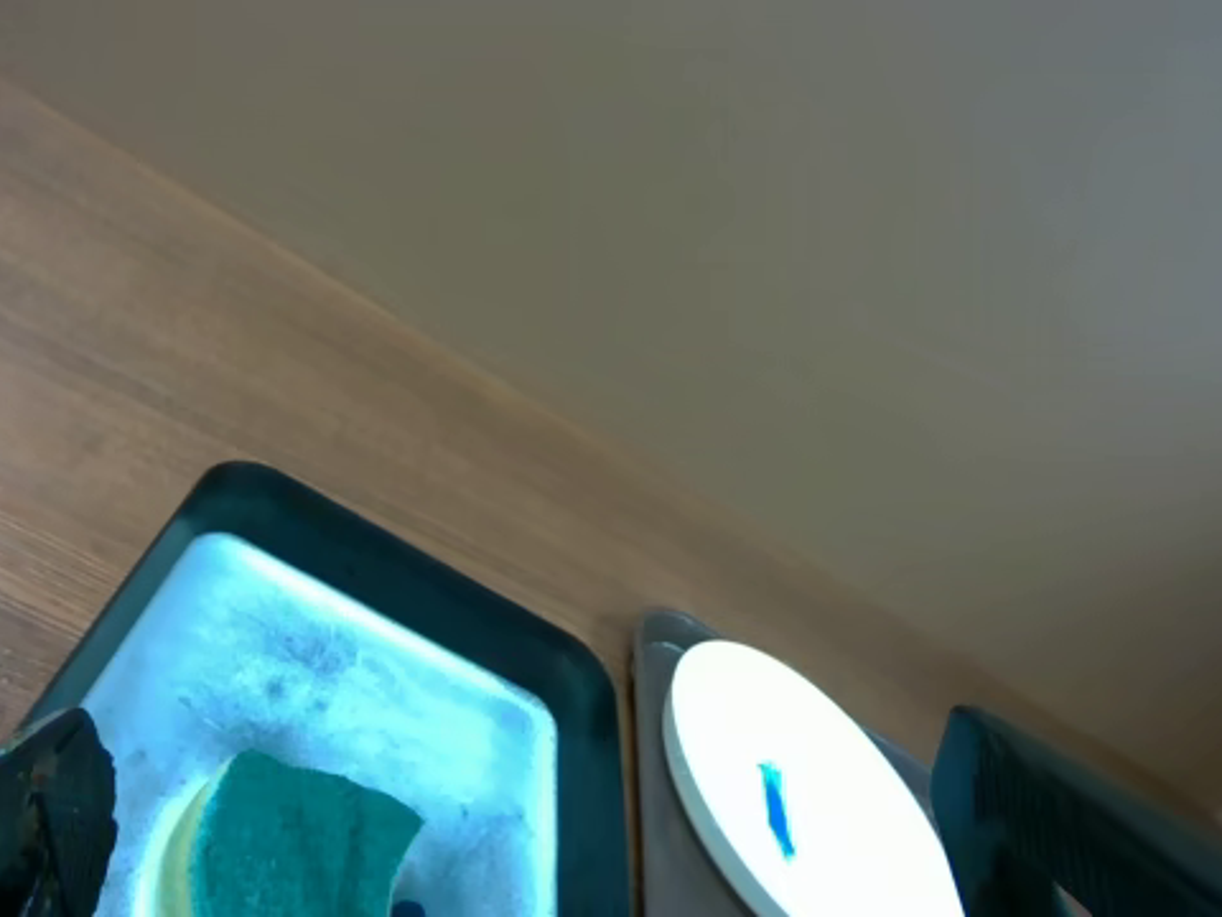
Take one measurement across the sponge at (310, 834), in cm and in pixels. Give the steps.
True span ≈ 6.9 cm
Edge pixels: (171, 834), (416, 834)
Span in the image = 416 − 171 = 245 px
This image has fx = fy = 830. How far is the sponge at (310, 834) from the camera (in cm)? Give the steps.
Depth = focal length × true span ÷ span in the image = 830 × 6.9 ÷ 245 = 23.4 cm
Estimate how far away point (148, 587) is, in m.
0.284
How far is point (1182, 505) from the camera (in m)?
0.708
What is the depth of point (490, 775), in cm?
31.8
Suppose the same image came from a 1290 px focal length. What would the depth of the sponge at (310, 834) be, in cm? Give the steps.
Depth = focal length × true span ÷ span in the image = 1290 × 6.9 ÷ 245 = 36.3 cm
